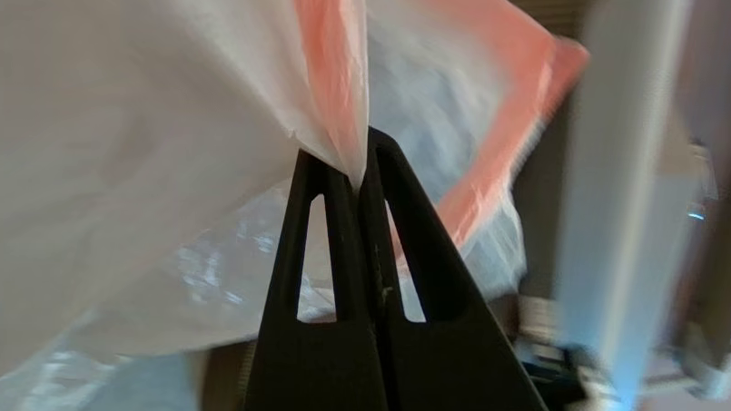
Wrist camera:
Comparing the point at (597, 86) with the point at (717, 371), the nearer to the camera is the point at (597, 86).
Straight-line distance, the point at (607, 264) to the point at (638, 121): 15.5 cm.
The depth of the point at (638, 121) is 53.1 cm.
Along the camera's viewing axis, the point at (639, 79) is 50.9 cm out.
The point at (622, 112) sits 52.6 cm from the camera.
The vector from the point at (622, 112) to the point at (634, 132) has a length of 2.4 cm.
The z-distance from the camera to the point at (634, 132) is 53.7 cm.
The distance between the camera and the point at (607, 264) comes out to 61.5 cm.
